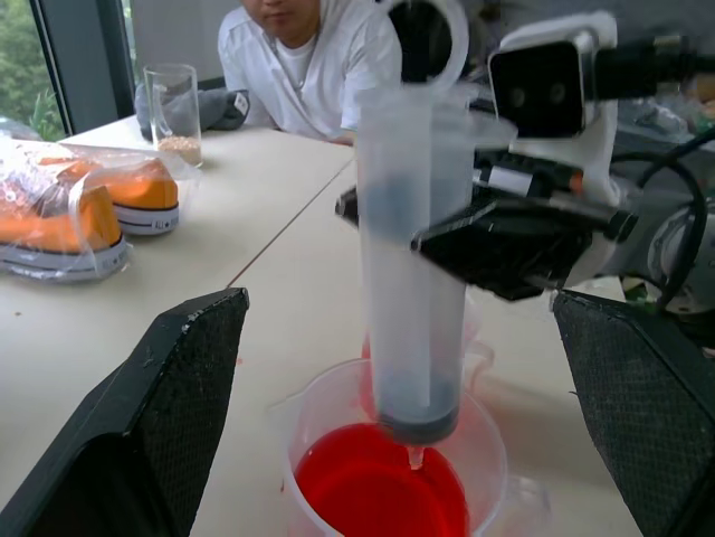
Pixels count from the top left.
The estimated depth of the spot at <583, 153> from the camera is 0.188m.
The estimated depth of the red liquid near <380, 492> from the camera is 0.229m.
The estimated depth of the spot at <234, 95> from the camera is 0.752m.
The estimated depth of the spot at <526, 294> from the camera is 0.154m.
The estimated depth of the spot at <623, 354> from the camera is 0.073m.
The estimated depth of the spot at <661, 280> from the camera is 0.259m.
